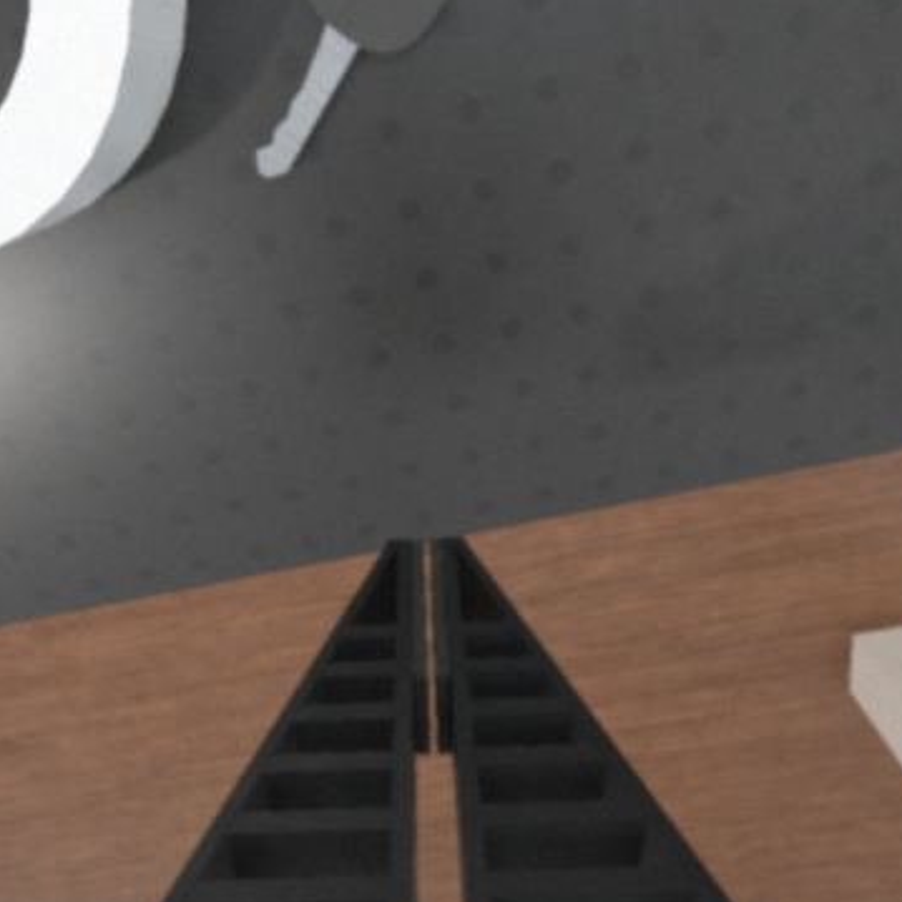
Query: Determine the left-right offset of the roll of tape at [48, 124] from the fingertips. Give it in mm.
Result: 58 mm left to line up with the roll of tape at [48, 124].
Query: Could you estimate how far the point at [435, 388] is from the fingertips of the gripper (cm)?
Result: approx 5.0 cm
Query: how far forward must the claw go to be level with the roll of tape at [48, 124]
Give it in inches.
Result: 0.9 in along the approach axis.
